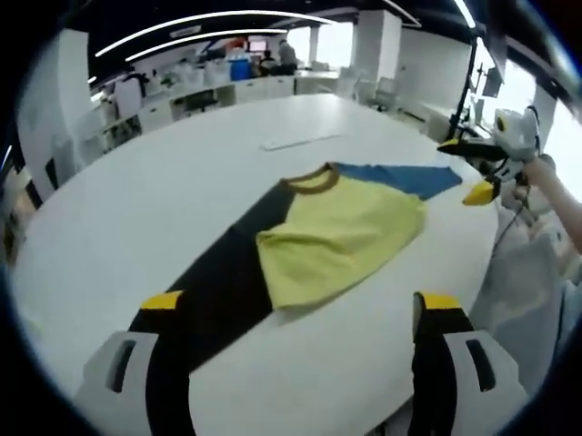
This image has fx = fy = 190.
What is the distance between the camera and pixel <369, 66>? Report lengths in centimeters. 307.1
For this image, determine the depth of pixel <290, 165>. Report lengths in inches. 17.3
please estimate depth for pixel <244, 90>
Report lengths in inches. 74.1
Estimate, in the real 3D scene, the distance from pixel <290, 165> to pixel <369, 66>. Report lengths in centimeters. 430.7
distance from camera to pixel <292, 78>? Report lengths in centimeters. 207.2
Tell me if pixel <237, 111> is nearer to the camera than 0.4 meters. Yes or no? No
